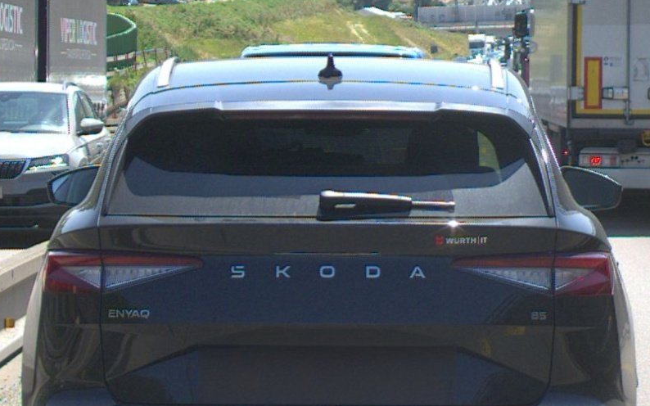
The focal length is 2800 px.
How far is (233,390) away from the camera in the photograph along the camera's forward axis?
293 inches

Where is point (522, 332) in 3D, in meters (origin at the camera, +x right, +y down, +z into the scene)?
(0.53, 0.34, 7.49)

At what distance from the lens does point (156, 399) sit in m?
7.50

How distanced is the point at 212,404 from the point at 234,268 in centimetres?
37

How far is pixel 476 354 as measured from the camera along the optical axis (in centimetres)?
740

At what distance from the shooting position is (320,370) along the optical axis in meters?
7.51

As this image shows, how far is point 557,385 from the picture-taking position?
7.43m

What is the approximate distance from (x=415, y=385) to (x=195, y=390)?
587 mm

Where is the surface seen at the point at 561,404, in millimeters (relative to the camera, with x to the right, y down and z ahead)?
(627, 532, 7457)

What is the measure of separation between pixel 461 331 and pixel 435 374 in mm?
132

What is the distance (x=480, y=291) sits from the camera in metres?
7.41

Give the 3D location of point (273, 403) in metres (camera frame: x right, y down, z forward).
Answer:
(-0.14, 0.53, 7.44)

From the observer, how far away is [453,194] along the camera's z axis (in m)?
7.56

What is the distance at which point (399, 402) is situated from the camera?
24.6 ft

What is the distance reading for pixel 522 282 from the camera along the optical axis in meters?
7.54
